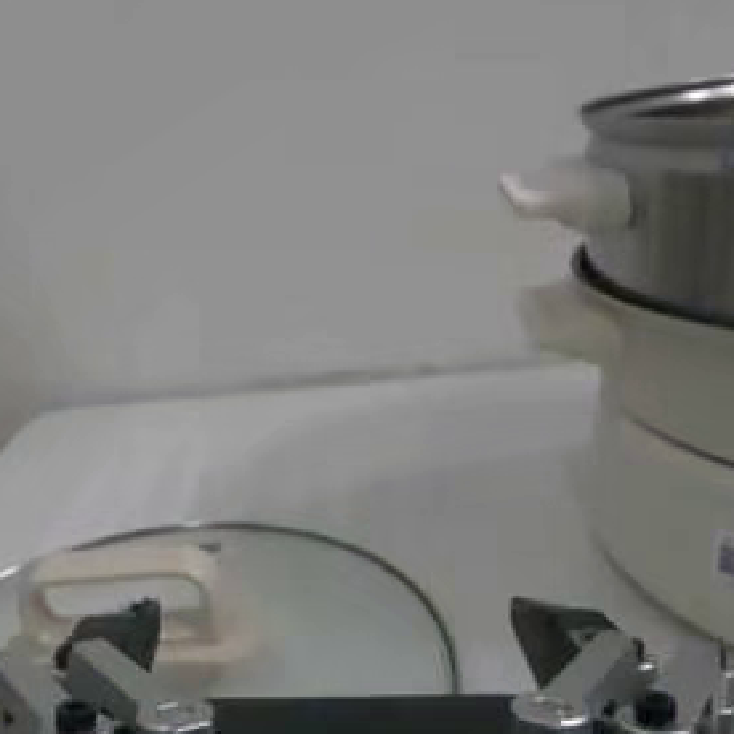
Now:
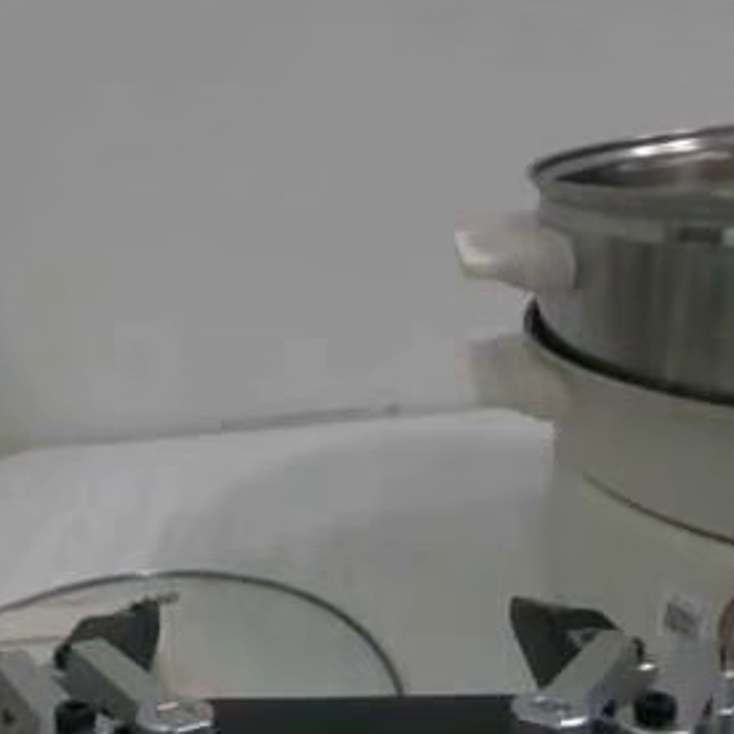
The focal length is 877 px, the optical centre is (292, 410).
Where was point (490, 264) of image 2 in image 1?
[541, 203]
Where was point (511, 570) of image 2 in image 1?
[558, 516]
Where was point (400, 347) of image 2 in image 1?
[435, 304]
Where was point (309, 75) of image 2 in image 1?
[345, 26]
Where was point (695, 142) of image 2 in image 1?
out of view
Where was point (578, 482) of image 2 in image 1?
[626, 426]
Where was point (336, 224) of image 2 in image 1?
[372, 179]
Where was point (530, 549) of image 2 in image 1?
[571, 500]
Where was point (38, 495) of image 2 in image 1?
[75, 452]
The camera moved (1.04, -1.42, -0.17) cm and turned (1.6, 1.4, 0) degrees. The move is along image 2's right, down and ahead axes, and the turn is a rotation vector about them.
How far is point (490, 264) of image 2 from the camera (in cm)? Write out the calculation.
In image 1: (541, 203)
Lens distortion: small
Corrected for the turn = (541, 203) rotated by (-1.6, -1.4, 0) degrees = (517, 230)
Parallax in y = 230 - 264 = -34 px
Pixels from centre = 230 - 410 = -180 px
Depth = (focal length * move down - pixels from centre * move ahead) / parallax = (877 * (-1.42) - (-180) * (-0.17)) / (-34) = (-1245.34 - 30.6) / (-34) = -1275.94 / (-34) = 37.5 cm
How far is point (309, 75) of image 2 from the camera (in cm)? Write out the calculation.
In image 1: (345, 26)
Lens distortion: small
Corrected for the turn = (345, 26) rotated by (-1.6, -1.4, 0) degrees = (323, 55)
Parallax in y = 55 - 75 = -20 px
Pixels from centre = 55 - 410 = -355 px
Depth = (focal length * move down - pixels from centre * move ahead) / parallax = (877 * (-1.42) - (-355) * (-0.17)) / (-20) = (-1245.34 - 60.35) / (-20) = -1305.69 / (-20) = 65.3 cm
